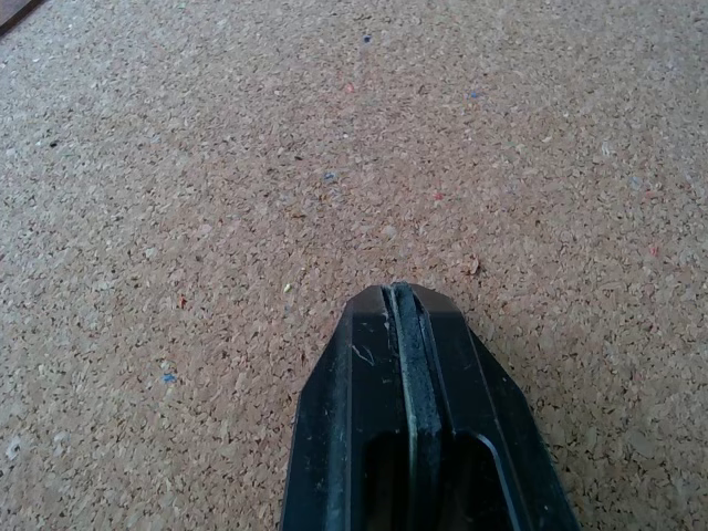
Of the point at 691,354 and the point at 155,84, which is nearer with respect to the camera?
the point at 691,354

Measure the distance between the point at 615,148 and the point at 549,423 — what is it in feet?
0.272

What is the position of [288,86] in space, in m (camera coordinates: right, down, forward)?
(-0.022, -0.061, 0.145)

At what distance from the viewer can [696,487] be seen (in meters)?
0.087

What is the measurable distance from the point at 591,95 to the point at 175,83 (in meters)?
0.137

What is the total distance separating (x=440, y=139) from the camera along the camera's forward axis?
5.16 inches

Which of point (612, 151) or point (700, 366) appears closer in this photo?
point (700, 366)

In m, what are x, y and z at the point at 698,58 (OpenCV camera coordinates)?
(0.111, -0.068, 0.138)

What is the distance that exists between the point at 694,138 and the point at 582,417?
0.298 ft

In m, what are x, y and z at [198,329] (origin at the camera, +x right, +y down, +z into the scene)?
(-0.038, 0.015, 0.109)

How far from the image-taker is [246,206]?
4.89 inches

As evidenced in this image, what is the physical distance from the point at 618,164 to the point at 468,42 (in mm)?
66

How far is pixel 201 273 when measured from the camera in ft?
0.379

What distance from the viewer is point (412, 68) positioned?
0.146 meters

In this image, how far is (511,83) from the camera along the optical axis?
0.140 metres

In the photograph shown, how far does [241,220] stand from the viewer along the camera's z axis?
4.81 inches

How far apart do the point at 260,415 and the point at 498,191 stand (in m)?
0.086

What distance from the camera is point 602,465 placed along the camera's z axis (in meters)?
0.090

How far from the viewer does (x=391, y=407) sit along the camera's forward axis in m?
0.061

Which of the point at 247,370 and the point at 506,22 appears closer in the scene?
the point at 247,370

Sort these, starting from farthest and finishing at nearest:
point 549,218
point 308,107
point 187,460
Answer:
point 308,107 > point 549,218 > point 187,460

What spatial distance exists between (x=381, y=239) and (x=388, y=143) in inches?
1.32

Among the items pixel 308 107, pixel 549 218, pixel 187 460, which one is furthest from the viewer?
pixel 308 107
